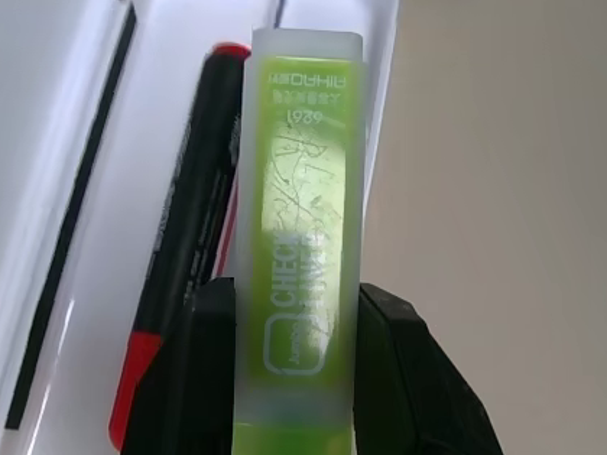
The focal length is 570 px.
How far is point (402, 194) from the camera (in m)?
0.18
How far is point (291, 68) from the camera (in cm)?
11.2
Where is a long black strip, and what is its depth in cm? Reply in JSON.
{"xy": [45, 305], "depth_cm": 17.0}
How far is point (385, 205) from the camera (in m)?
0.18
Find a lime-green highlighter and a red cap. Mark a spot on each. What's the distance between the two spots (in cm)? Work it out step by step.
Lime-green highlighter: pixel (302, 139), depth ~ 11.2 cm
Red cap: pixel (142, 343), depth ~ 15.7 cm
Gap in the image plane ~ 6.0 cm
Depth gap = 15.7 - 11.2 = 4.5 cm
Distance = sqrt(gap in the image plane**2 + depth gap**2) = sqrt(6.0**2 + 4.5**2) = 7.5 cm
